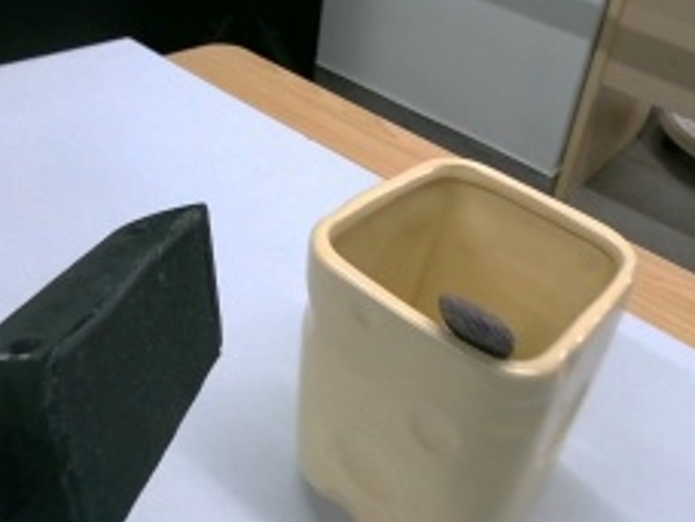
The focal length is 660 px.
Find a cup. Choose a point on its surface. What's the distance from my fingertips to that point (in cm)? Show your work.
Where the fingertips would meet: pixel (495, 230), depth ≈ 11.2 cm
Cup: pixel (455, 435), depth ≈ 17.2 cm
Forward = object depth - fingertip depth = 17.2 - 11.2 = 6.0 cm
Right of the fingertips ≈ -0.6 cm
Down from the fingertips ≈ 5.7 cm
Distance = sqrt(forward^2 + right^2 + down^2) = sqrt(6.0^2 + (-0.6)^2 + 5.7^2) = 8.3 cm
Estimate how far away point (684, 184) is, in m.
1.815
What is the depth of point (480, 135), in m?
1.667
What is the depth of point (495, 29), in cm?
151.8
